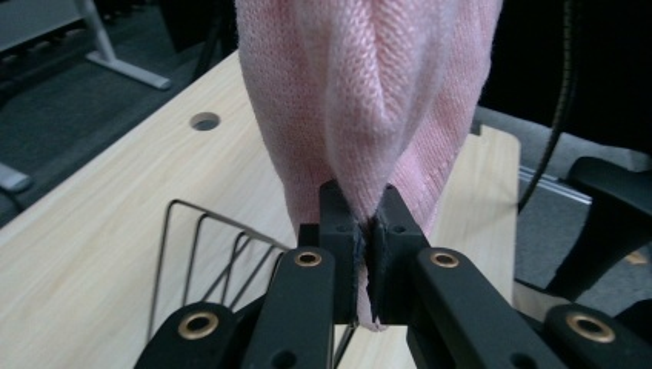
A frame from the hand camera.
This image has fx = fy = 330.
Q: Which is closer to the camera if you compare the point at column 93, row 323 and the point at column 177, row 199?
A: the point at column 93, row 323
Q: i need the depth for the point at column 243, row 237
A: about 43.1 centimeters
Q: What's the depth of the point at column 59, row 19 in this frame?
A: about 170.2 centimeters
